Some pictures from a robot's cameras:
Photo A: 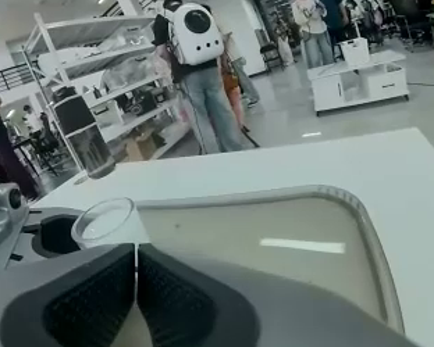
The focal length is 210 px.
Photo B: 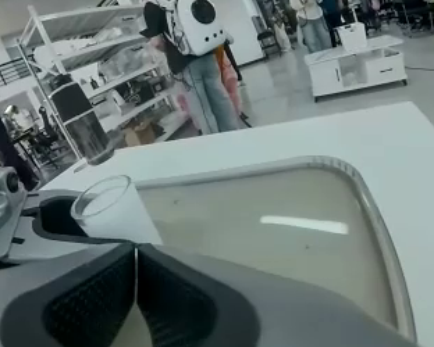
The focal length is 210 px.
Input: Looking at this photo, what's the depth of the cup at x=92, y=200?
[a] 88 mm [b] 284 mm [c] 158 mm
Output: c
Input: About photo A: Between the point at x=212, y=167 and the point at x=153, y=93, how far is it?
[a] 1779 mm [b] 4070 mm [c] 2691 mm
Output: c
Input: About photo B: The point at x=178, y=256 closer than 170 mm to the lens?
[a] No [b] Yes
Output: b
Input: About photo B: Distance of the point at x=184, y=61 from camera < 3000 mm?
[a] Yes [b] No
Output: a
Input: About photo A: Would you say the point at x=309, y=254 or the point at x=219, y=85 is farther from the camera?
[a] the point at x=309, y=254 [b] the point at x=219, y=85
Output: b
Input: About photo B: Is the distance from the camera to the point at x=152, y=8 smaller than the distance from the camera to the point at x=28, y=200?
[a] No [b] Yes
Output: a
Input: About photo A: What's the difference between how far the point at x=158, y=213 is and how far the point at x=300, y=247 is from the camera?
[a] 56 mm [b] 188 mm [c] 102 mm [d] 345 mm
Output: c
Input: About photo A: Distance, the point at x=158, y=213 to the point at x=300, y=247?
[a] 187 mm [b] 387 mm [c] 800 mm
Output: a
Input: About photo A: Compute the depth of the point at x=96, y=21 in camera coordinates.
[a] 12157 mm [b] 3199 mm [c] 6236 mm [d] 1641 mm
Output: d
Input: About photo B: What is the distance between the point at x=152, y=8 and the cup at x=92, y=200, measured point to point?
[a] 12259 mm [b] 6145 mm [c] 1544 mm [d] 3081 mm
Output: c
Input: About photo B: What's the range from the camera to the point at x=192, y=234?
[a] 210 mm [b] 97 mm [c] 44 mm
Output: a
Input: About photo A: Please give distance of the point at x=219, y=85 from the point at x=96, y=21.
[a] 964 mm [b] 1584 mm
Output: b
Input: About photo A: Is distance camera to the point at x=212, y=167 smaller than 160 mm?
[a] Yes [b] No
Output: b
